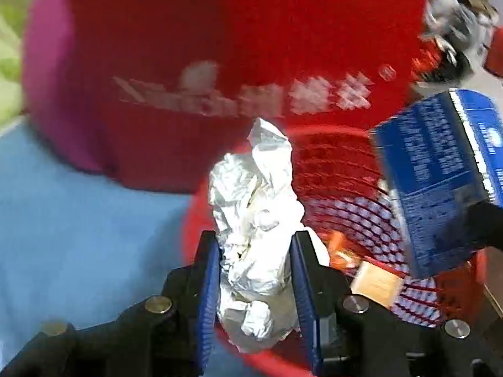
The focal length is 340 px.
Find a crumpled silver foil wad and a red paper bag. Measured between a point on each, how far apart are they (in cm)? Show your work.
Crumpled silver foil wad: at (255, 245), depth ≈ 11.0 cm
Red paper bag: at (247, 35), depth ≈ 24.1 cm
Difference in the image plane ≈ 11.8 cm
Depth difference = 24.1 - 11.0 = 13.1 cm
Distance = sqrt(difference in the image plane^2 + depth difference^2) = sqrt(11.8^2 + 13.1^2) = 17.6 cm
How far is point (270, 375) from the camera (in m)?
0.167
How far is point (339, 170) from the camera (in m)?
0.334
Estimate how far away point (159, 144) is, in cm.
35.3
